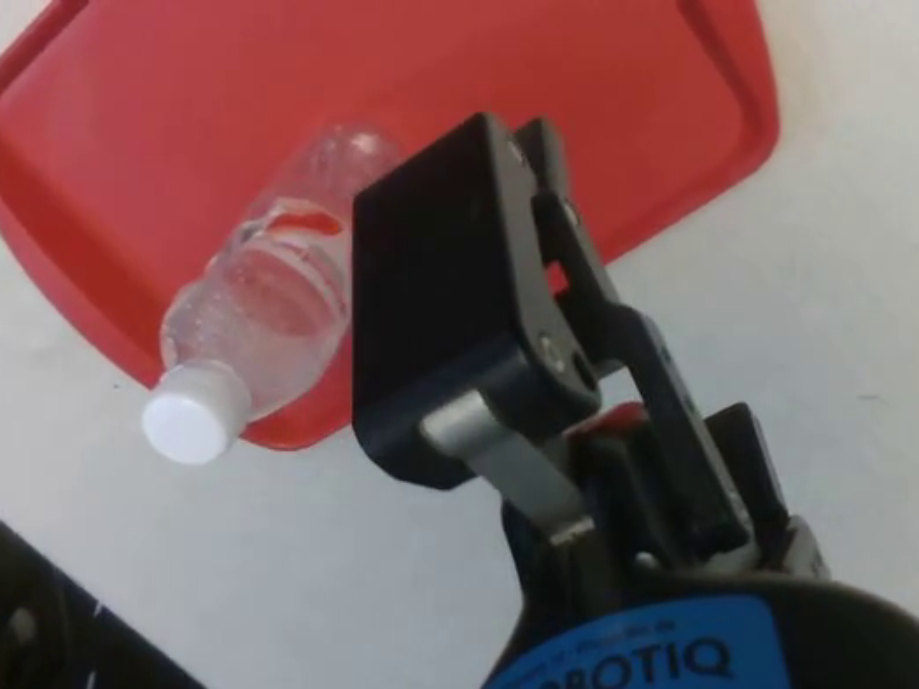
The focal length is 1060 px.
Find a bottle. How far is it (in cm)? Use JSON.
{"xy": [273, 298], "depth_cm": 39.6}
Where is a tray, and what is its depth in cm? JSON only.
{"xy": [144, 105], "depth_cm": 54.3}
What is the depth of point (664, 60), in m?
0.492
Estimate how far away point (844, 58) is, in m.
0.485
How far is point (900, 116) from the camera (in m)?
0.493
